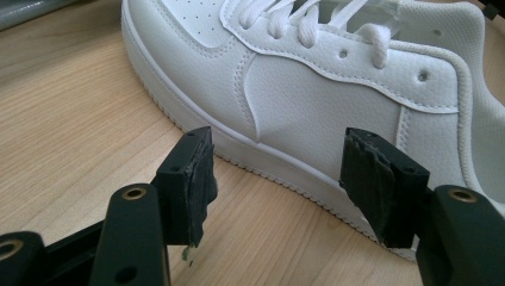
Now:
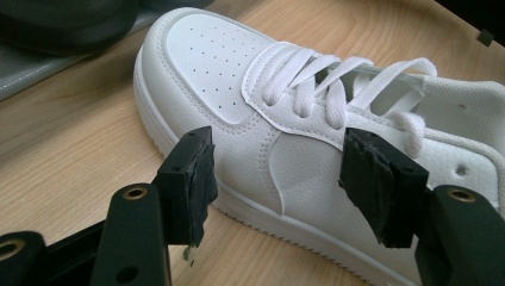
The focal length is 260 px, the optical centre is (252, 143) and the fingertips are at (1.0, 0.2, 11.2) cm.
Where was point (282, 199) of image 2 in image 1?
[257, 123]
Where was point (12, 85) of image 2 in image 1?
[4, 17]
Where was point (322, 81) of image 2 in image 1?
[299, 7]
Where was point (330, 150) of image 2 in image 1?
[302, 69]
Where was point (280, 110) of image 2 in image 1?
[255, 32]
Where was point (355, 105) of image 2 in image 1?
[329, 25]
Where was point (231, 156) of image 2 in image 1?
[208, 80]
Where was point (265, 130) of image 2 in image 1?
[240, 52]
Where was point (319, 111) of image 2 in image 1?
[292, 31]
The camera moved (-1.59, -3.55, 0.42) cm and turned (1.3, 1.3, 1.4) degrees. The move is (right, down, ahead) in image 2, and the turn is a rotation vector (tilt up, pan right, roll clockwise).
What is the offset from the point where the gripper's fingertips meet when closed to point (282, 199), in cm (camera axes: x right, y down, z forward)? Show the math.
Same point in image 1: (257, 123)
Lens distortion: small
Without the rotation = (257, 123) rotated by (-1.3, -1.3, -1.4) degrees = (251, 129)
Disparity in y = 129 − 199 = -70 px
Pixels from centre = 129 − 143 = -14 px
Depth = (focal length × move down − pixels from centre × move ahead) / disparity = (260 × (-3.55) − (-14) × 0.42) / (-70) = (-923 − (-5.88)) / (-70) = -917.12 / (-70) = 13.1 cm
Right of the camera = (x − centre x) × depth / focal length = (282 − 252) × 13.1 / 260 = 1.5 cm
Down from the camera = (y − centre y) × depth / focal length = (199 − 143) × 13.1 / 260 = 2.8 cm
From the fingertips = (right, down, depth) − fingertips = (1.5, 2.8, 13.1) − (1.0, 0.2, 11.2) = (0.5, 2.6, 1.9) cm
Between the fingers? no
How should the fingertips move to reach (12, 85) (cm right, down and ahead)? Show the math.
Same point in image 1: (4, 17)
Lens distortion: small
Without the rotation = (4, 17) rotated by (-1.3, -1.3, -1.4) degrees = (-8, 28)
Disparity in y = 28 − 85 = -57 px
Pixels from centre = 28 − 143 = -115 px
Depth = (focal length × move down − pixels from centre × move ahead) / disparity = (260 × (-3.55) − (-115) × 0.42) / (-57) = (-923 − (-48.3)) / (-57) = -874.7 / (-57) = 15.3 cm
Right of the camera ≈ -14.3 cm
Down from the camera ≈ -3.5 cm
From the fingertips = (right, down, depth) − fingertips = (-14.3, -3.5, 15.3) − (1.0, 0.2, 11.2) = (-15.3, -3.7, 4.1) cm
Between the fingers? no
